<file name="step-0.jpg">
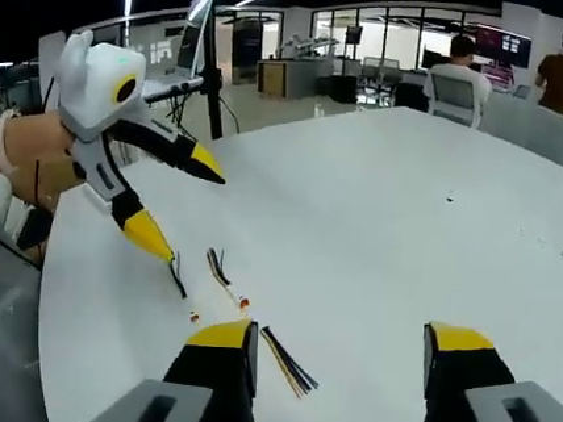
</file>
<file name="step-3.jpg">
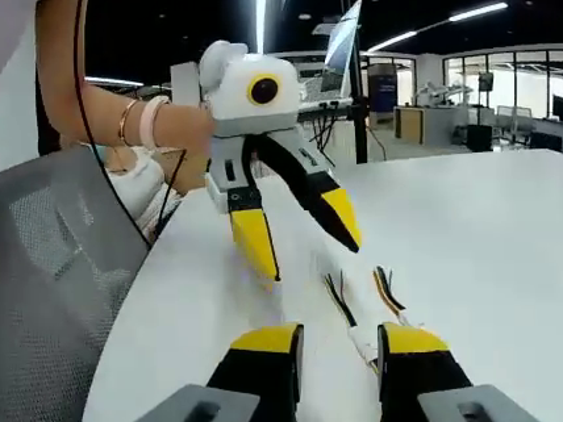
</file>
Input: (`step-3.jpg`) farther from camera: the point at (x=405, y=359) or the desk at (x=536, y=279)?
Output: desk at (x=536, y=279)
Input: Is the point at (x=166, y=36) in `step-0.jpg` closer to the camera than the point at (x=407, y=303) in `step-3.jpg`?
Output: no
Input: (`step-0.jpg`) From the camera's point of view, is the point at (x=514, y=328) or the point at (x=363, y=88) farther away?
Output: point at (x=363, y=88)
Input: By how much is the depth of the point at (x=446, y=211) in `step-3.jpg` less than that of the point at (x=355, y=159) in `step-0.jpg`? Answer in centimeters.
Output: 18.6
